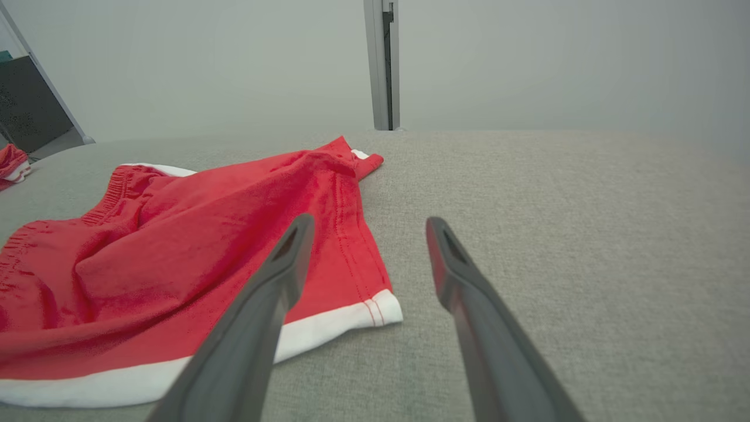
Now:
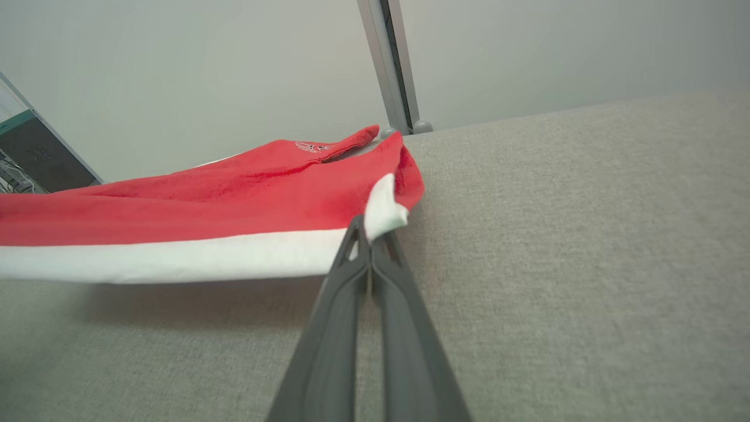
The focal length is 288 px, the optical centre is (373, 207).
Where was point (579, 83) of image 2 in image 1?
[527, 116]
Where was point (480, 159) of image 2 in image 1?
[441, 146]
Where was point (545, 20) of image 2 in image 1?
[506, 63]
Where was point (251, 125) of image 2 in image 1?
[250, 107]
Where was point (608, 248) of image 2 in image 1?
[504, 193]
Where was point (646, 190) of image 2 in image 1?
[535, 170]
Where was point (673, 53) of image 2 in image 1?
[597, 103]
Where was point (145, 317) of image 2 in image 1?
hidden
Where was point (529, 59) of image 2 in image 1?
[492, 91]
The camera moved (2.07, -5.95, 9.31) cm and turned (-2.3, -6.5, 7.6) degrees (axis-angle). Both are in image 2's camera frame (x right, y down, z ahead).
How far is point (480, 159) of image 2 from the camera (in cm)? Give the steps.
In image 1: (441, 146)
Lens distortion: small
Corrected for the turn = (441, 146) rotated by (2.3, 6.5, -7.6) degrees = (467, 121)
Shift in y = 121 - 159 = -38 px
Pixels from centre = 121 - 207 = -86 px
Depth = (focal length × move down - pixels from centre × move ahead) / shift = (288 × (-5.95) - (-86) × 9.31) / (-38) = (-1713.6 - (-800.66)) / (-38) = -912.94 / (-38) = 24.0 cm
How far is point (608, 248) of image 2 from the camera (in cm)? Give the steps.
In image 1: (504, 193)
Lens distortion: small
Corrected for the turn = (504, 193) rotated by (2.3, 6.5, -7.6) degrees = (542, 160)
Shift in y = 160 - 248 = -88 px
Pixels from centre = 160 - 207 = -47 px
Depth = (focal length × move down - pixels from centre × move ahead) / shift = (288 × (-5.95) - (-47) × 9.31) / (-88) = (-1713.6 - (-437.57)) / (-88) = -1276.03 / (-88) = 14.5 cm
